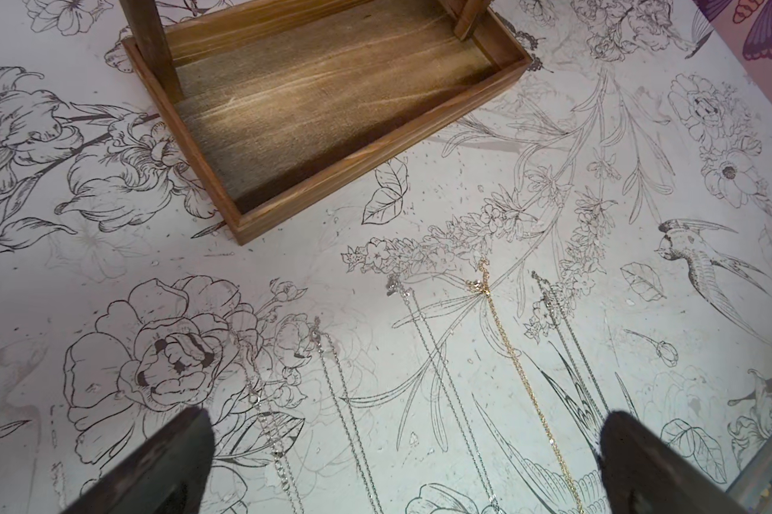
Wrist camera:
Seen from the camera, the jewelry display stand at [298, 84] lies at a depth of 33.7 cm.
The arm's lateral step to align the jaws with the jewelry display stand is 9.3 cm left.
